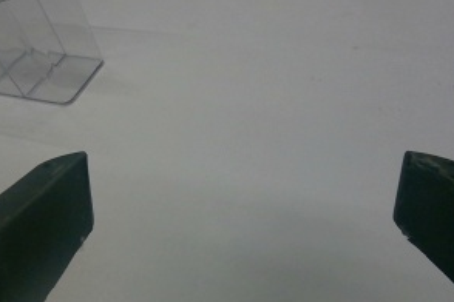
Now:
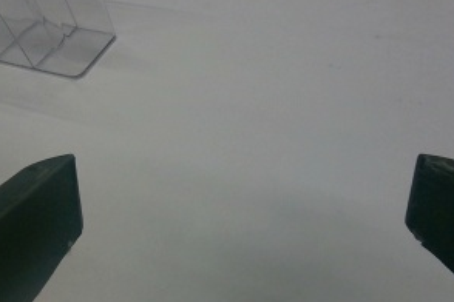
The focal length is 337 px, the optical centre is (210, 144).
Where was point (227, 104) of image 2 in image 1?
[214, 121]
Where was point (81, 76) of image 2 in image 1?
[70, 102]
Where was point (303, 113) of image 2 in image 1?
[288, 125]
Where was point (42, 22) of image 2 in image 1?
[30, 52]
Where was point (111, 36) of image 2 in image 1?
[99, 61]
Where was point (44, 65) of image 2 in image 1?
[34, 93]
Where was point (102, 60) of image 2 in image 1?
[91, 85]
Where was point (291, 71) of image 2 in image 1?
[274, 85]
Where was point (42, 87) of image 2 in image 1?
[33, 114]
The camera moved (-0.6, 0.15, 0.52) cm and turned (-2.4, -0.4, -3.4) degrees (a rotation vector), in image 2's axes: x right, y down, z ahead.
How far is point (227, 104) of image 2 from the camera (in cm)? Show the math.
Match in image 1: (214, 121)
Lens distortion: small
Corrected for the turn = (214, 121) rotated by (2.4, 0.4, 3.4) degrees = (218, 107)
Parallax in x = 218 - 227 = -9 px, too small to triangulate
Depth ≈ 22.8 cm
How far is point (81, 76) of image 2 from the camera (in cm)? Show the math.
Match in image 1: (70, 102)
Lens distortion: small
Corrected for the turn = (70, 102) rotated by (2.4, 0.4, 3.4) degrees = (75, 80)
Parallax in x = 75 - 81 = -6 px, too small to triangulate
Depth ≈ 25.8 cm
